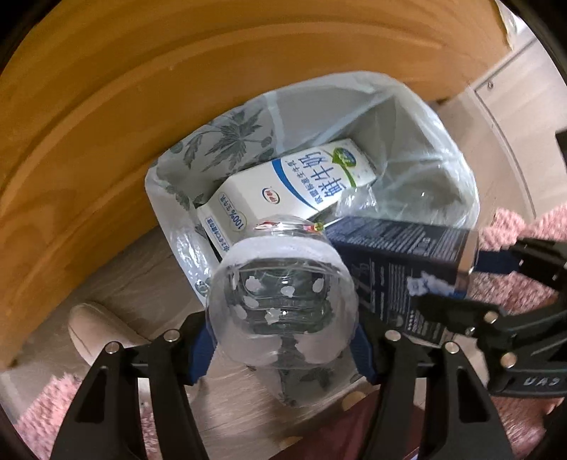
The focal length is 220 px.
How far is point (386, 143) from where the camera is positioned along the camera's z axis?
0.226 meters

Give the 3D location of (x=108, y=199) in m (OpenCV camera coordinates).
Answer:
(-0.128, -0.029, 0.122)

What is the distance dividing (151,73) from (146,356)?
0.401ft

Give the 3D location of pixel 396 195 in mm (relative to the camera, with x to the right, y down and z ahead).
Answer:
(161, -60, 267)

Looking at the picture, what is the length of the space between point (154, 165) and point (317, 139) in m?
0.183

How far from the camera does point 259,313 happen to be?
9.3 cm

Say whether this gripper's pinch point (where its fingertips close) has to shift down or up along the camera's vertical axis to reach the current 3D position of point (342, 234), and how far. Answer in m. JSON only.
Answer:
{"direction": "up", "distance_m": 0.038}

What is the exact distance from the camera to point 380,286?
5.29 inches

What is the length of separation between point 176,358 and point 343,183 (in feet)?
0.805

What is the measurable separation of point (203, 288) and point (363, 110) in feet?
0.755

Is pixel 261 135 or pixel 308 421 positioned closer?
pixel 261 135

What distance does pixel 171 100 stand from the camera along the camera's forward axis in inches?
3.44

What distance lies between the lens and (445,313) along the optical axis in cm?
9.7

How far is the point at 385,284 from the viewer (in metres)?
0.131

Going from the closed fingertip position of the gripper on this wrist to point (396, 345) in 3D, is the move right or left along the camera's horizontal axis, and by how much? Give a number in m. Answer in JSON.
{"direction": "right", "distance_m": 0.046}

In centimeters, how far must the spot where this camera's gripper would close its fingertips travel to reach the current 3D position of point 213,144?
11.7

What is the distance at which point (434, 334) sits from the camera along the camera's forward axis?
4.11 inches

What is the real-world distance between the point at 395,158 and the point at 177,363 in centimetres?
28.4

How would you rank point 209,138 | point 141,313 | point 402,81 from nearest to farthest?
point 209,138
point 402,81
point 141,313

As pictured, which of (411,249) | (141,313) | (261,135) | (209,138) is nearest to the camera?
(411,249)

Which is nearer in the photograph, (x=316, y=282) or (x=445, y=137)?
(x=316, y=282)

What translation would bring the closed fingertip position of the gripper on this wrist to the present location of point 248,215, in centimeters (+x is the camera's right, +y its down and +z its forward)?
(-2.9, -5.6, 6.7)

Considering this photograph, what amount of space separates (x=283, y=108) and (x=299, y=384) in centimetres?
21.2

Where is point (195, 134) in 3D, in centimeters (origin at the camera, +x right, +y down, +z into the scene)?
(-5.9, -7.2, 13.1)

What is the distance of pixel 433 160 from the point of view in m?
0.187

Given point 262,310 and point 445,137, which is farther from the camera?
point 445,137

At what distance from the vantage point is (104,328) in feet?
0.708
